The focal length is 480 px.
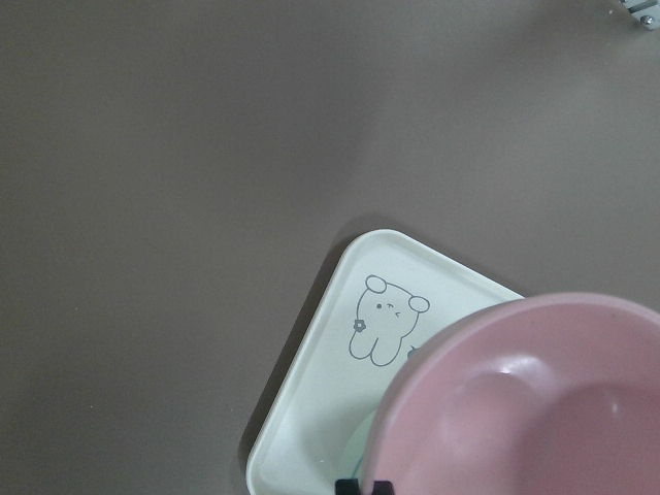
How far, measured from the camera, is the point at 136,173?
11.75 inches

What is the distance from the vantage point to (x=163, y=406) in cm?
32.0

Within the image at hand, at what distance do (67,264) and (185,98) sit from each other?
0.125 metres

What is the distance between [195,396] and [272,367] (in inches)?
2.19

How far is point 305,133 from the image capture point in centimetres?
33.1

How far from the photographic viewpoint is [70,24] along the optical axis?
277mm

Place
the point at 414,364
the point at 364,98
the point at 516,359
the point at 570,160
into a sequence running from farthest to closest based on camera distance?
the point at 570,160
the point at 364,98
the point at 516,359
the point at 414,364

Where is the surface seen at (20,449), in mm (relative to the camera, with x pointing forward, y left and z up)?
(294, 192, -123)

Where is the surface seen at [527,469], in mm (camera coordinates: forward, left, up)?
(210, -86, -96)

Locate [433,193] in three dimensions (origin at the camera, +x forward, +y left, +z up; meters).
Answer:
(0.370, -0.079, 0.044)

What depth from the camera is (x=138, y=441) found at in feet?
1.042

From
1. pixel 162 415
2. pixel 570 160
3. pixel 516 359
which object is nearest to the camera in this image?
pixel 516 359

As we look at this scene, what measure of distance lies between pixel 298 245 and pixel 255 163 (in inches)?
2.53

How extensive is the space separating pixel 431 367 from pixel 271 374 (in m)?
0.188

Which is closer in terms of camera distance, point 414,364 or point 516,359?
point 414,364

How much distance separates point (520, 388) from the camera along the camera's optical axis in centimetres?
20.7

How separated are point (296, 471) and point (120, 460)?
0.406 ft

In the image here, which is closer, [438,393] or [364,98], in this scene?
[438,393]

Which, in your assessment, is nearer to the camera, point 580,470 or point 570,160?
point 580,470

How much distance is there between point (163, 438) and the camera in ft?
1.059

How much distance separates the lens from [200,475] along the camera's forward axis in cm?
33.4

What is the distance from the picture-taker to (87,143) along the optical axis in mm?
287

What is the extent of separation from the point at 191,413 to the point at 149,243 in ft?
0.390
